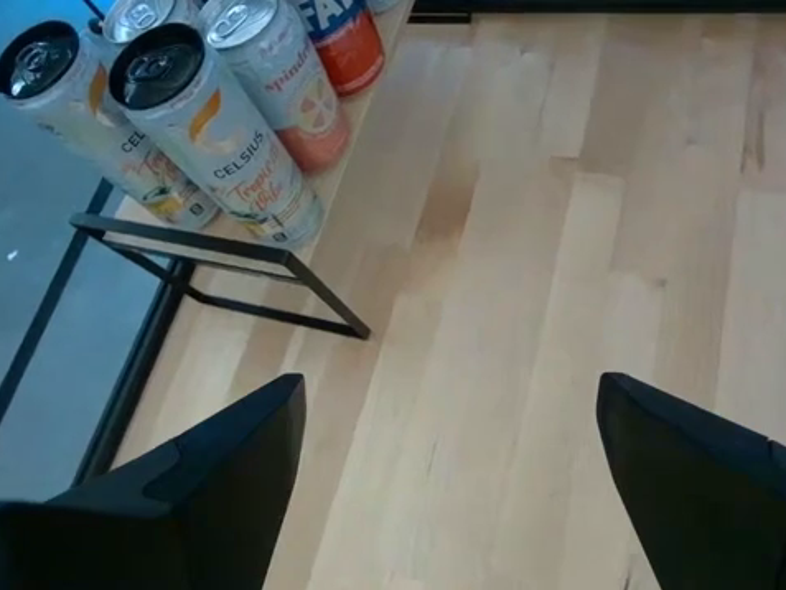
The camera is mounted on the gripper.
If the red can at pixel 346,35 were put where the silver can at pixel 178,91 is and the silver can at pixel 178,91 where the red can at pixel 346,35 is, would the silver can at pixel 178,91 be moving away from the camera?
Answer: yes
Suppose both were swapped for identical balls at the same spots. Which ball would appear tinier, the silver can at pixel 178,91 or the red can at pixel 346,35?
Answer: the red can
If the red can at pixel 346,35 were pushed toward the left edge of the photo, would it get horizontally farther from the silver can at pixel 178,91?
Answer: no
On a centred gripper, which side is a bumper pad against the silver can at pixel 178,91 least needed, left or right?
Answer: right
